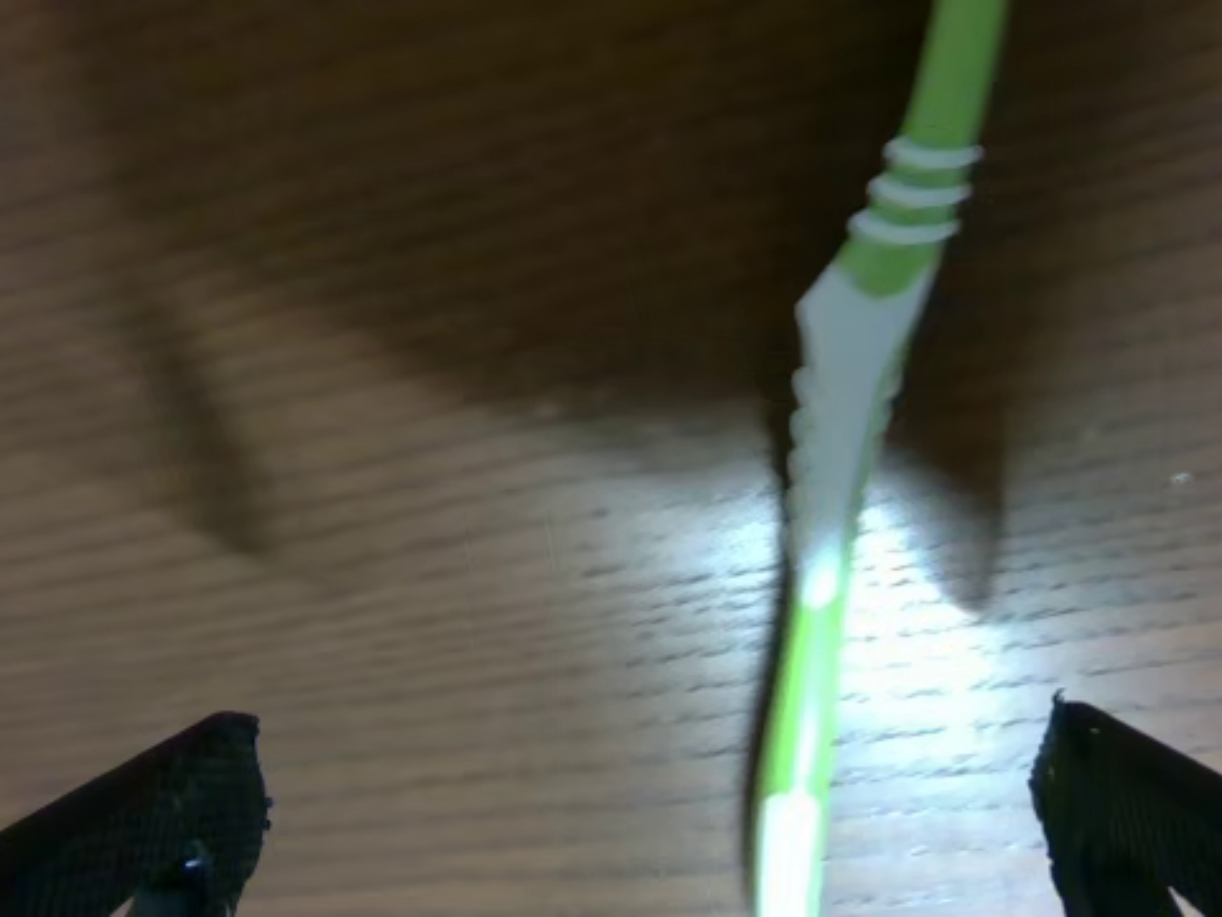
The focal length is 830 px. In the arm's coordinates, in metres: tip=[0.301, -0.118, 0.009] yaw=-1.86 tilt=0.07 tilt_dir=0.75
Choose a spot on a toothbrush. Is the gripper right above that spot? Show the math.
Toothbrush: at (861, 304)
Spot straight below the gripper: (635, 651)
Offset right in the picture: about 0.023 m
Offset up in the picture: about 0.051 m
Picture right, in the arm's axes = (cos(yaw), sin(yaw)) = (cos(-1.86), sin(-1.86)) = (-0.285, -0.958)
Picture up, in the arm's axes = (-sin(yaw), cos(yaw)) = (0.958, -0.285)
Move = offset right * picture right + offset up * picture up = 0.023 * (-0.285, -0.958) + 0.051 * (0.958, -0.285) = (0.042, -0.037) m
Goal = tip + move = (0.301, -0.118) + (0.042, -0.037) = (0.343, -0.155) m
Distance to move = sqrt(0.042^2 + (-0.037)^2) = 0.056 m
Lined up (within 0.02 m)? 0.056 >= 0.02, so no
